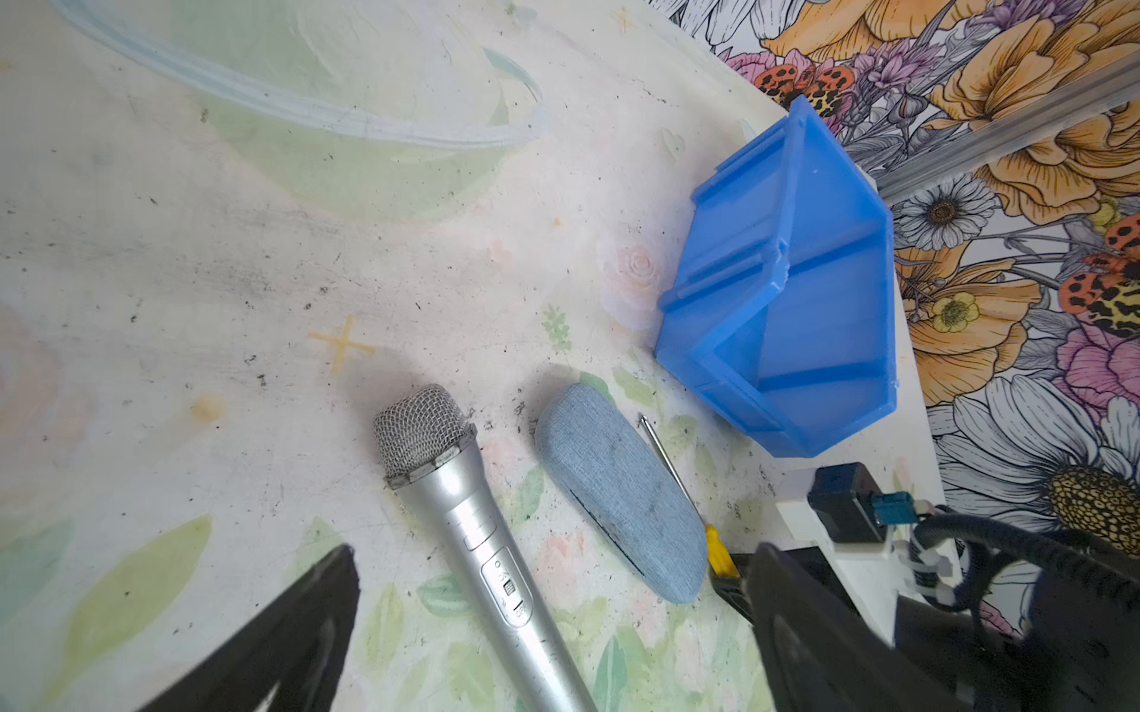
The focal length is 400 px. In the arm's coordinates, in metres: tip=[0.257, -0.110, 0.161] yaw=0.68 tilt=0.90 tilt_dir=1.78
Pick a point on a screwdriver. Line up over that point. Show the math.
Screwdriver: pixel (722, 565)
Going straight down, the gripper lands at: (429, 528)
Error right in the image ≈ 0.231 m
Error up in the image ≈ -0.040 m
Image right, in the arm's axes = (cos(yaw), sin(yaw)) = (cos(0.68), sin(0.68)) = (0.778, 0.629)
Image up, in the arm's axes = (-sin(yaw), cos(yaw)) = (-0.629, 0.778)
Move = error right × image right + error up × image up = 0.231 × (0.778, 0.629) + (-0.040) × (-0.629, 0.778) = (0.205, 0.114) m
Goal = tip + move = (0.257, -0.110) + (0.205, 0.114) = (0.462, 0.004) m
Length of the move = √(0.205² + 0.114²) = 0.235 m
Lined up before the move (within 0.02 m)? 0.235 ≥ 0.02, so no
